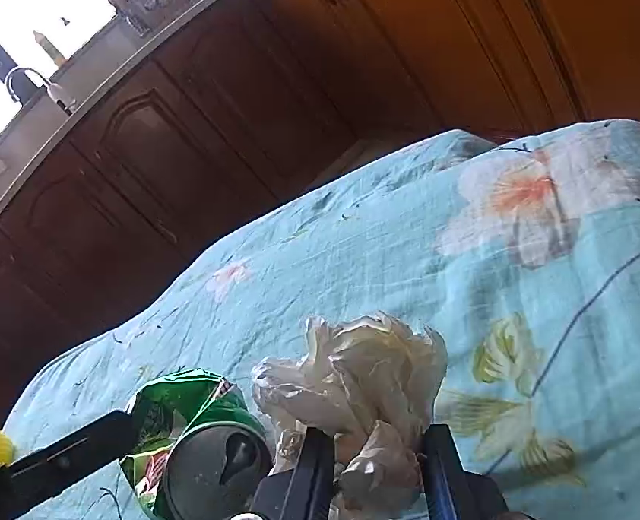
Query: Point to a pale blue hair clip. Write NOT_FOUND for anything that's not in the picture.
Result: NOT_FOUND
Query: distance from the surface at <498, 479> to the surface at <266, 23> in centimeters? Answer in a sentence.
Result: They're about 139.1 cm apart.
